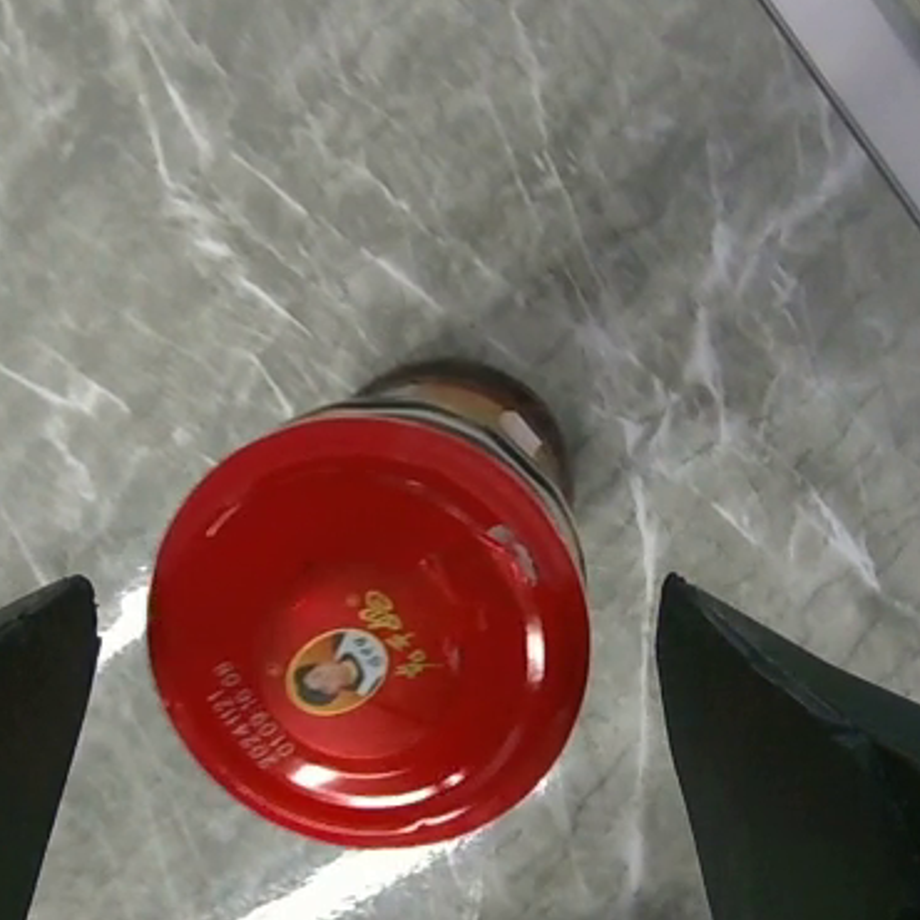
Question: Does the red-capped jar near (371, 617) measure less than 3 centimeters from side to side? Reply YES or NO.
Answer: NO

